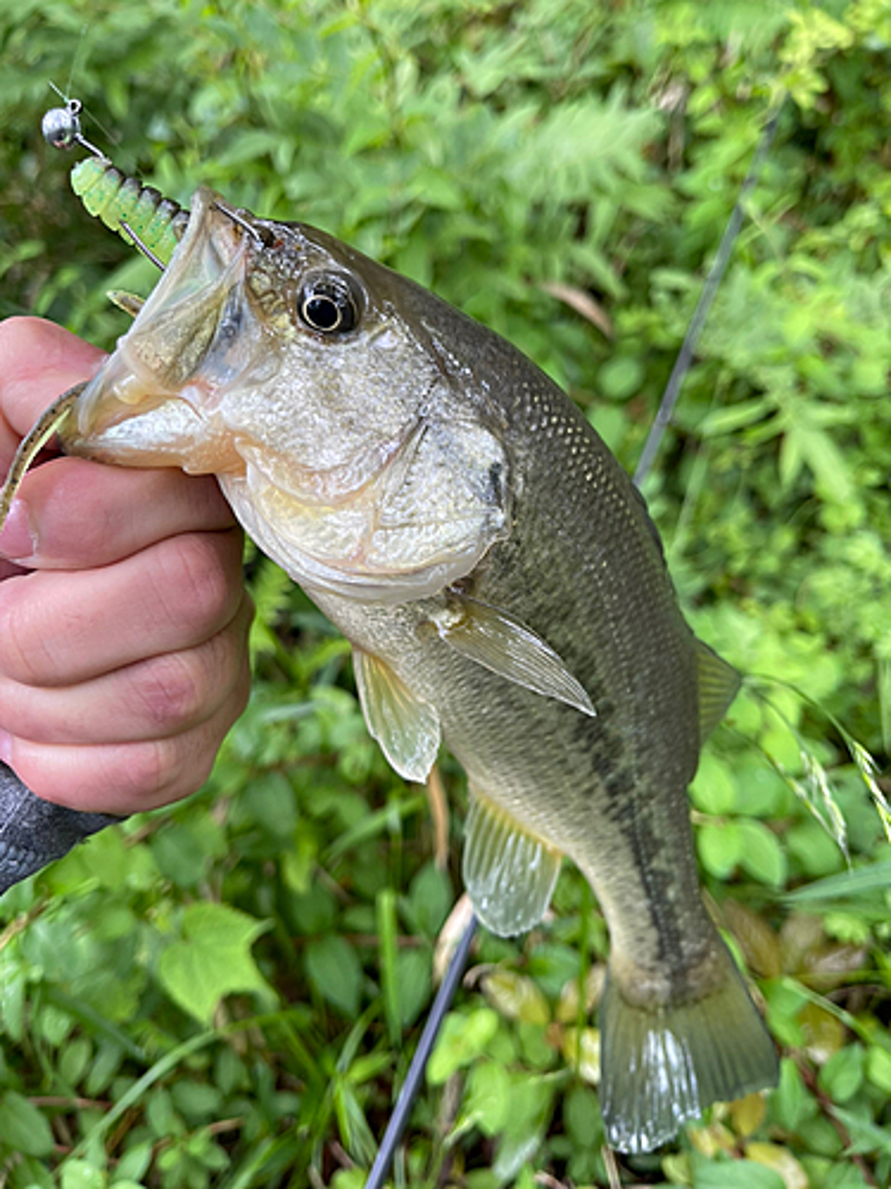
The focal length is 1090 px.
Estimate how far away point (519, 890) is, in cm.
35.1
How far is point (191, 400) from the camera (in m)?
0.235
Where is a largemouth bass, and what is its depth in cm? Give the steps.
Position in the image: (462, 605)
Edges: (198, 191), (768, 1083)
Apparent size = √((768 − 198)² + (1083 − 191)²) = 1059 px
True size ≈ 26.6 cm
Distance from the camera = focal length × true size ÷ apparent size = 1090 × 26.6 ÷ 1059 = 27.4 cm
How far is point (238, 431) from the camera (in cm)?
24.1
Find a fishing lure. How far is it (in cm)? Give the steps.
Position in the image: (117, 191)
Edges: (46, 115), (172, 253)
Apparent size = √((172 − 46)² + (253 − 115)²) = 187 px
True size ≈ 3.8 cm
Distance from the camera = focal length × true size ÷ apparent size = 1090 × 3.8 ÷ 187 = 22.1 cm
